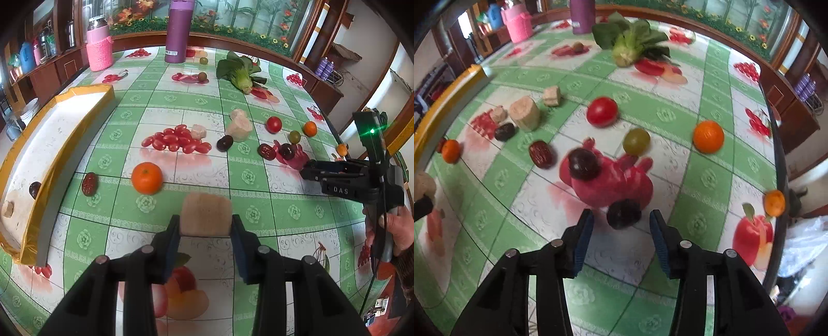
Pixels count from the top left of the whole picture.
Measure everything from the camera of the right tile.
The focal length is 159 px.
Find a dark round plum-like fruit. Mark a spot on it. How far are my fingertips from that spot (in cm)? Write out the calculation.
Where the fingertips would meet: pixel (620, 216), depth ≈ 12.9 cm
Dark round plum-like fruit: pixel (624, 214), depth ≈ 11.0 cm
Ahead = object depth - fingertip depth = 11.0 - 12.9 = -1.9 cm
Right of the fingertips ≈ 0.2 cm
Down from the fingertips ≈ -0.7 cm
Distance = √(ahead² + right² + down²) = √((-1.9)² + 0.2² + (-0.7)²) = 2.0 cm
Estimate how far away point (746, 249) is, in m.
0.11
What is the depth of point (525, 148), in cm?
14.8
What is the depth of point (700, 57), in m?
0.25
